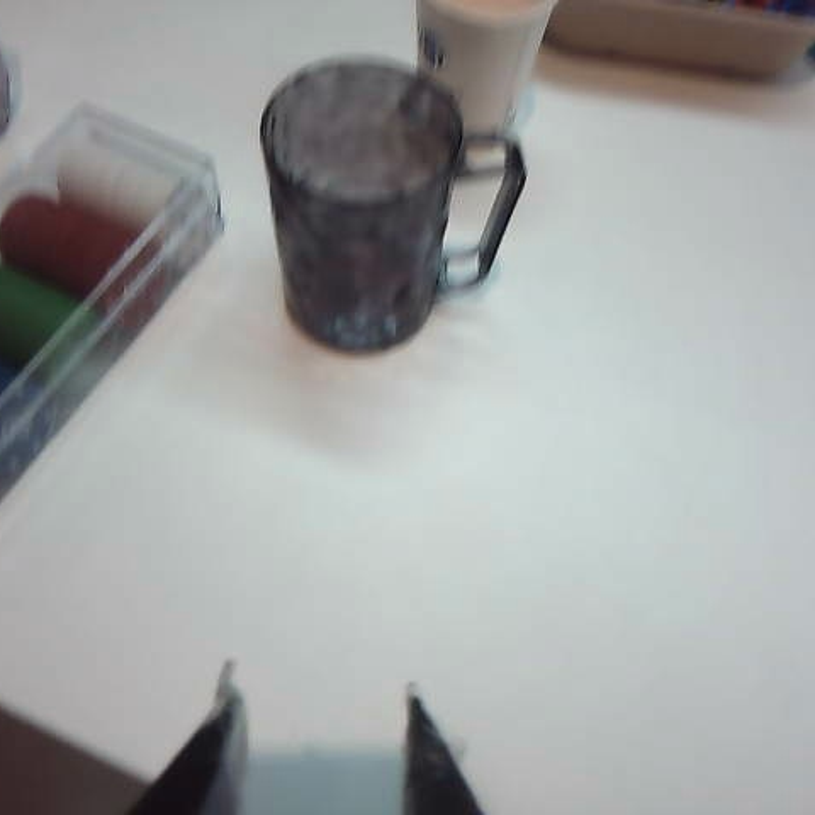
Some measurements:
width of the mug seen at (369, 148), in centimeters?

Around 10.2 cm, I'd say.

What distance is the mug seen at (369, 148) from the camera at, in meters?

It's 0.343 m away.

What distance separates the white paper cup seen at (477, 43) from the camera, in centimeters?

That's 35.5 cm.

